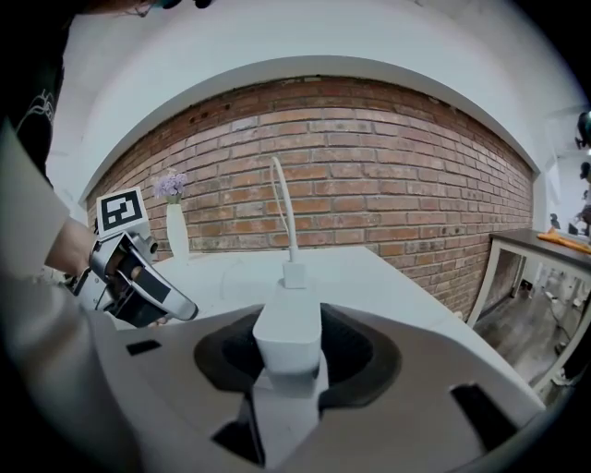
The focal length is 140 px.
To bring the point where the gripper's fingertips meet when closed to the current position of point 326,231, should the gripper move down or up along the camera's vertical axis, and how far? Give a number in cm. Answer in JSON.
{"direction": "up", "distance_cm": 6.9}

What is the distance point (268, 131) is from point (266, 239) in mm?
416

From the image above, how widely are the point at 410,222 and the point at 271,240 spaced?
21.90 inches

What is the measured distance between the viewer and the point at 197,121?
1.512 ft

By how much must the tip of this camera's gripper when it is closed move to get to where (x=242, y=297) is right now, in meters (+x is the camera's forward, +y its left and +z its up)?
(0.122, 0.090, -0.057)

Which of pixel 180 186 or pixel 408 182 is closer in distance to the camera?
pixel 180 186

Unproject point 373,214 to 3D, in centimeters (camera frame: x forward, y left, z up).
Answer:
(47.9, -28.3, 7.8)

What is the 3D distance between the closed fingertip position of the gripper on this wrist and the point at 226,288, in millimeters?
214

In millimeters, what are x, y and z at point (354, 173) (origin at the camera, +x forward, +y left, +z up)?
(459, -205, 225)

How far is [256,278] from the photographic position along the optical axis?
30.5cm

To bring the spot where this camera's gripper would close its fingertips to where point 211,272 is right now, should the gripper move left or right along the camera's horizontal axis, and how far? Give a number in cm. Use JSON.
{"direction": "left", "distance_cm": 22.8}

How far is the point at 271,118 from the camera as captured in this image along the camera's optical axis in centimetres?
44.4

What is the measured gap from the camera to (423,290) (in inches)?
7.43

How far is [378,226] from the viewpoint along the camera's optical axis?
19.13 inches

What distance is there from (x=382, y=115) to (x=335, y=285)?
65.4 cm

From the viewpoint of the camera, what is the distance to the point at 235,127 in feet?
1.503

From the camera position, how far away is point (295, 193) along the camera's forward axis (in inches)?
19.16

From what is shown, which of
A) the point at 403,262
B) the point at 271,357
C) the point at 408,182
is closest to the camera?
the point at 271,357

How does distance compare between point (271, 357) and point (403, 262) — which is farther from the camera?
point (403, 262)

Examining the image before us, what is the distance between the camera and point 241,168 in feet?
1.594

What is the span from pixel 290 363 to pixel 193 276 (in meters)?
0.375

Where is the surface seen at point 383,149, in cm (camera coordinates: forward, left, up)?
(43.3, -32.9, 32.9)

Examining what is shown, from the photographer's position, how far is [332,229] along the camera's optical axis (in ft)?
1.637

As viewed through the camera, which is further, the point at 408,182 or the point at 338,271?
the point at 408,182

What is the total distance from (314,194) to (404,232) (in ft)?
1.273

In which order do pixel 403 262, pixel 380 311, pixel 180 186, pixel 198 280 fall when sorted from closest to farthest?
pixel 380 311 < pixel 198 280 < pixel 180 186 < pixel 403 262

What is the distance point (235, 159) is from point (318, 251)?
47.3 cm
